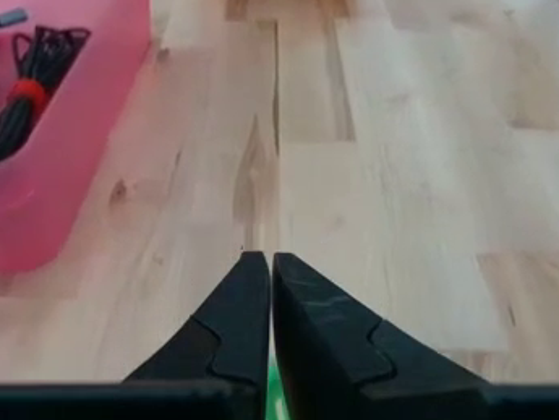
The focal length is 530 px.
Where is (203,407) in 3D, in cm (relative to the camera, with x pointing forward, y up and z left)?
(3.5, -1.3, 0.5)

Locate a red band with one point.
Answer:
(33, 91)

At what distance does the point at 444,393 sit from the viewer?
0.043m

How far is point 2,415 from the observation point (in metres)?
0.033

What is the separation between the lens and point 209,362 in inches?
2.47

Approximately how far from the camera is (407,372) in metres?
0.063

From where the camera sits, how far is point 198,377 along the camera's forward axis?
0.059m

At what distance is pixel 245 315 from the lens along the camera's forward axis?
0.251ft

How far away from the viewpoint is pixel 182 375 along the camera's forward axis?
0.194 ft

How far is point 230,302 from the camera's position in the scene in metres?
0.081
